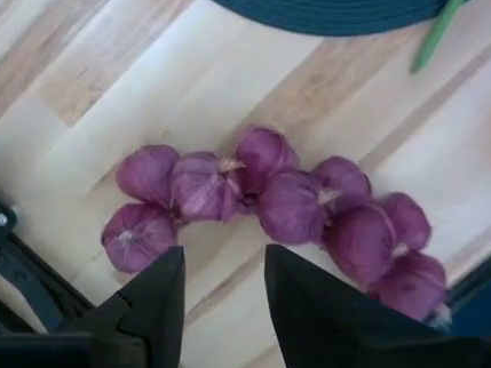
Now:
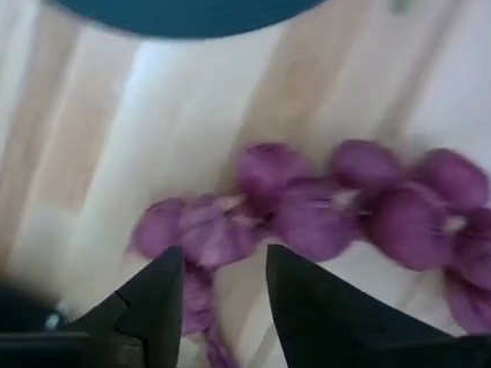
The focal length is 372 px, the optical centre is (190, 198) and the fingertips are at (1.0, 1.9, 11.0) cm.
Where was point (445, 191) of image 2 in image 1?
[398, 226]
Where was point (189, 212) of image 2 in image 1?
[189, 158]
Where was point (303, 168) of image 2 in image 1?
[294, 164]
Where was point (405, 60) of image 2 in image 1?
[402, 112]
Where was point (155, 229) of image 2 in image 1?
[148, 164]
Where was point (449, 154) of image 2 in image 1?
[409, 200]
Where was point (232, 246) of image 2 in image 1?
[217, 203]
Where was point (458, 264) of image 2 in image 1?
[381, 289]
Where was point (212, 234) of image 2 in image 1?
[203, 185]
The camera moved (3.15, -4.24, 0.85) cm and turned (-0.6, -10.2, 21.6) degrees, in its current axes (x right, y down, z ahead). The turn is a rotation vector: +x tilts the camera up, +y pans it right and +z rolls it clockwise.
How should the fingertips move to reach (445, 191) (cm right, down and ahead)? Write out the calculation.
In image 1: (398, 226)
Lens distortion: small
With the camera's turn undone = (398, 226) rotated by (0.6, 10.2, -21.6) degrees = (488, 123)
Shift in y = 123 - 191 = -68 px
Pixels from centre = 123 - 198 = -75 px
Depth = (focal length * move down - pixels from centre * move ahead) / shift = (372 * (-4.24) - (-75) * 0.85) / (-68) = (-1577.28 - (-63.75)) / (-68) = -1513.53 / (-68) = 22.3 cm
Right of the camera ~ 15.5 cm
Down from the camera ~ -0.4 cm
Offset = (right, down, depth) - fingertips = (15.5, -0.4, 22.3) - (1.0, 1.9, 11.0) = (14.5, -2.3, 11.3) cm
If I closed now, would that point be between the fingertips? no
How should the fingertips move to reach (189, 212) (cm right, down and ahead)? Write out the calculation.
In image 1: (189, 158)
Lens distortion: small
With the camera's turn undone = (189, 158) rotated by (0.6, 10.2, -21.6) degrees = (239, 144)
Shift in y = 144 - 212 = -68 px
Pixels from centre = 144 - 198 = -54 px
Depth = (focal length * move down - pixels from centre * move ahead) / shift = (372 * (-4.24) - (-54) * 0.85) / (-68) = (-1577.28 - (-45.9)) / (-68) = -1531.38 / (-68) = 22.5 cm
Right of the camera = (x - centre x) * depth / focal length = (189 - 190) * 22.5 / 372 = -0.1 cm
Down from the camera = (y - centre y) * depth / focal length = (212 - 198) * 22.5 / 372 = 0.8 cm
Offset = (right, down, depth) - fingertips = (-0.1, 0.8, 22.5) - (1.0, 1.9, 11.0) = (-1.1, -1.1, 11.5) cm
If I closed now, would that point be between the fingertips? no
